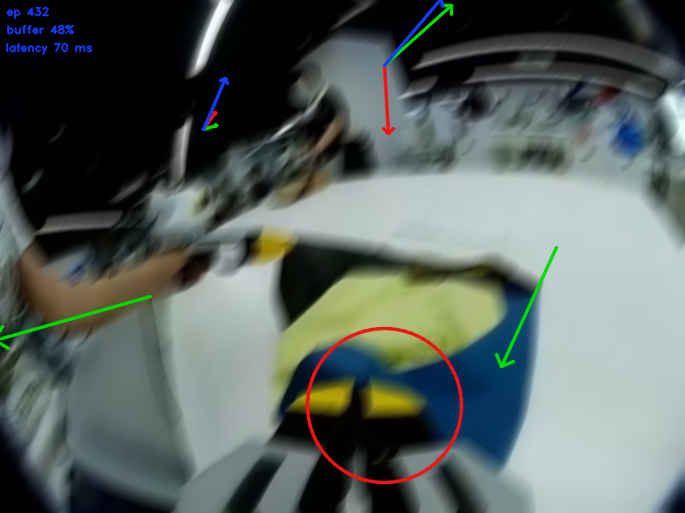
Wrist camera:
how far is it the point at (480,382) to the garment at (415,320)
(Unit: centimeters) Approximately 11.4 cm.
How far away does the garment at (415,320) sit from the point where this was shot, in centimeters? Approximately 27.4 cm.
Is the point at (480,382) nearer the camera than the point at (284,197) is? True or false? True.
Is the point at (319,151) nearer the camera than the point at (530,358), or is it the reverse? The point at (530,358).
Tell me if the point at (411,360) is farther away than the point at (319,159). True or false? False.
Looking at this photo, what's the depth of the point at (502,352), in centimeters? Approximately 19.1 cm.
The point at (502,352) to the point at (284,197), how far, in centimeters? Approximately 138.6 cm.
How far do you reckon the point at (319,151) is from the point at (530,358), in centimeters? Approximately 162.3 cm.
